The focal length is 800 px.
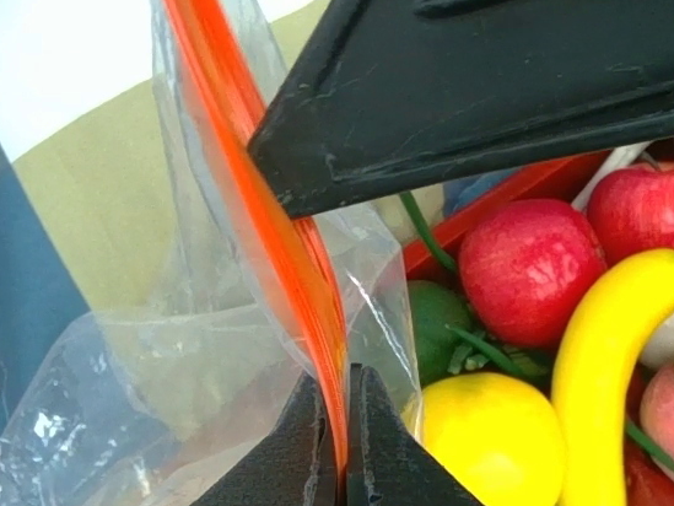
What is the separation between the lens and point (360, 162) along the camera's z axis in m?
0.119

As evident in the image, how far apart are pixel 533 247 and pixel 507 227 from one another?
18 millimetres

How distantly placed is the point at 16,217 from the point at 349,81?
1.069 feet

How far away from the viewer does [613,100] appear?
0.111 metres

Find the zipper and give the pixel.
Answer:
(240, 112)

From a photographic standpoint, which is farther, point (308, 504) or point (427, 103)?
point (427, 103)

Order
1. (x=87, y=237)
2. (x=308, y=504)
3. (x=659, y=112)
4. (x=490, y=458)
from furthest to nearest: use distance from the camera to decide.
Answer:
1. (x=87, y=237)
2. (x=490, y=458)
3. (x=659, y=112)
4. (x=308, y=504)

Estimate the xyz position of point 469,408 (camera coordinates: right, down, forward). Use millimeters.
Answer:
(59, 70, 355)

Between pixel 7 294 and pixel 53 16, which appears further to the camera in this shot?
pixel 53 16

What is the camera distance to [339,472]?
3.75 inches

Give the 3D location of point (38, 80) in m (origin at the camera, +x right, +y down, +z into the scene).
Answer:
(-0.154, -0.089, 0.416)

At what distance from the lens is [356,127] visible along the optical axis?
0.384ft

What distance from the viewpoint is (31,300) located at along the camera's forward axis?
0.392m

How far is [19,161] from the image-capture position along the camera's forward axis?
40.3cm

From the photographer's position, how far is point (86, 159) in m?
0.400

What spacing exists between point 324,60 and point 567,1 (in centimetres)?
3.4

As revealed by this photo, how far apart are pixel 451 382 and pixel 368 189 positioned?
0.269 meters

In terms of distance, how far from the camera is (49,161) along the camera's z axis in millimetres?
402
